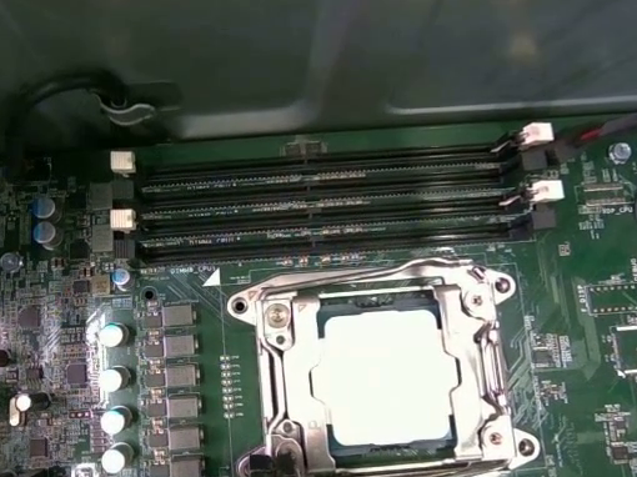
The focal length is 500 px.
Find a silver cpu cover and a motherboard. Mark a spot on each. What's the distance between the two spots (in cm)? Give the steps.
Silver cpu cover: at (404, 376), depth ≈ 16.5 cm
Motherboard: at (123, 347), depth ≈ 17.5 cm
Offset across the image ≈ 9.7 cm
Depth offset = 17.5 - 16.5 = 1.0 cm
Total distance = √(offset across the image² + depth offset²) = √(9.7² + 1.0²) = 9.8 cm
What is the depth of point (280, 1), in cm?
12.1
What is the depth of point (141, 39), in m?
0.132
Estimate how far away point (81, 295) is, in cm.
17.8
